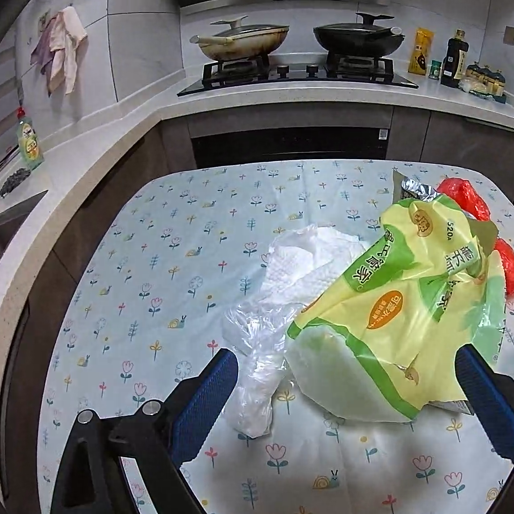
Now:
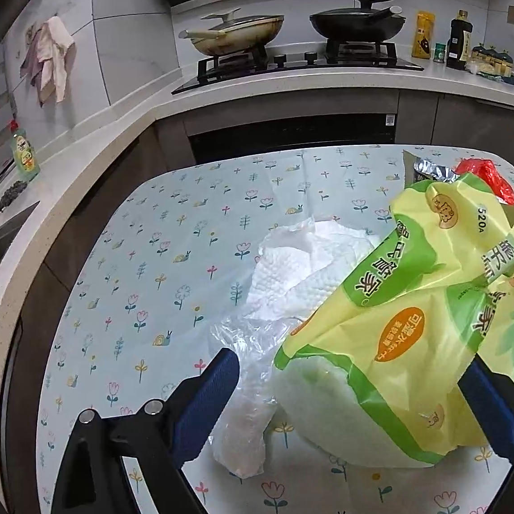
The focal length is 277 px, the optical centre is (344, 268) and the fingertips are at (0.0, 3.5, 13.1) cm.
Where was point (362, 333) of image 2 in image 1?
[357, 309]
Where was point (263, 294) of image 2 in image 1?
[274, 283]
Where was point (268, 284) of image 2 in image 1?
[279, 276]
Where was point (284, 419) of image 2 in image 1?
[288, 388]
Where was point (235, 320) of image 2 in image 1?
[248, 305]
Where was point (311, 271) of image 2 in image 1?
[315, 267]
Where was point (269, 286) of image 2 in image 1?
[280, 278]
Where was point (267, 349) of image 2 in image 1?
[279, 326]
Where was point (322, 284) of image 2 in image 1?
[324, 276]
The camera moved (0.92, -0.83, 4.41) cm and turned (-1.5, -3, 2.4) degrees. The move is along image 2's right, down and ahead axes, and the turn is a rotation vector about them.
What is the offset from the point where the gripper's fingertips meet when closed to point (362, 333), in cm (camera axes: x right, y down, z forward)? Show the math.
In image 1: (357, 309)
Lens distortion: small
Corrected for the turn = (357, 309) rotated by (1.5, 3, -2.4) degrees = (373, 301)
Disparity in y = 301 - 333 = -32 px
Pixels from centre = 301 - 268 = 33 px
Depth = (focal length * move down - pixels from centre * move ahead) / disparity = (277 * (-0.83) - 33 * 4.41) / (-32) = (-229.91 - 145.53) / (-32) = -375.44 / (-32) = 11.7 cm
Right of the camera = (x - centre x) * depth / focal length = (362 - 344) * 11.7 / 277 = 0.8 cm
Down from the camera = (y - centre y) * depth / focal length = (333 - 268) * 11.7 / 277 = 2.7 cm
Offset = (right, down, depth) - fingertips = (0.8, 2.7, 11.7) - (0.0, 3.5, 13.1) = (0.8, -0.8, -1.4) cm
If I closed now, would that point be between the fingertips? yes
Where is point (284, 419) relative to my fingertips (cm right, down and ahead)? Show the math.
In image 1: (288, 388)
Lens distortion: too large to triangulate
Estimated depth: about 16.2 cm
Right of the camera: about -4.0 cm
Down from the camera: about 10.1 cm
Offset = (right, down, depth) - fingertips = (-4.0, 10.1, 16.2) - (0.0, 3.5, 13.1) = (-4.0, 6.6, 3.1) cm
If I closed now, would that point be between the fingertips? no
